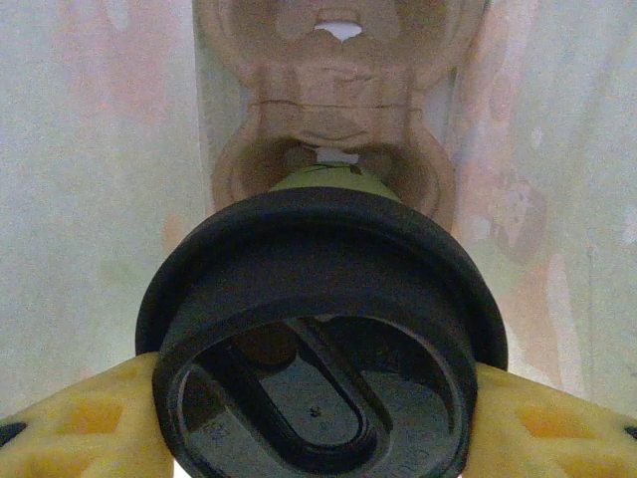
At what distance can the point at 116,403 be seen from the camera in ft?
0.232

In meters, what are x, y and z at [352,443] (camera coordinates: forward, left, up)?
(0.085, -0.007, -0.046)

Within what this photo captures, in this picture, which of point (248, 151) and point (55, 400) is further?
point (248, 151)

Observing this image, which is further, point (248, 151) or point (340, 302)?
point (248, 151)

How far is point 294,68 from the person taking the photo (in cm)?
15.1

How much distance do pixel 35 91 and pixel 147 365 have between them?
16.5cm

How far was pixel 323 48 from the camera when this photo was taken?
151 mm

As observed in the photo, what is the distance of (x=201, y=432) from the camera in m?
0.079

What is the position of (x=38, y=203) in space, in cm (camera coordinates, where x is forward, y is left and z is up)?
(20.4, 15.0, 1.7)

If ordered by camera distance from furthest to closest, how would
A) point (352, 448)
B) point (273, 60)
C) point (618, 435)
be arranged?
point (273, 60) > point (352, 448) > point (618, 435)

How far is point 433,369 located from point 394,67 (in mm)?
119

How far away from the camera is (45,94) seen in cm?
18.0

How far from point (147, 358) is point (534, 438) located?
0.080 meters

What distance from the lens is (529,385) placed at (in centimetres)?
7.7

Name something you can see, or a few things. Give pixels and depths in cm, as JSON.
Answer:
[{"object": "brown pulp carrier", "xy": [338, 90], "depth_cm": 15.2}, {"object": "black-lidded coffee cup", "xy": [318, 299], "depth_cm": 6.5}]

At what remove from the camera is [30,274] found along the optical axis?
222 mm

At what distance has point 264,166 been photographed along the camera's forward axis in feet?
0.552

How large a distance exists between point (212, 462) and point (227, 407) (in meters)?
0.017
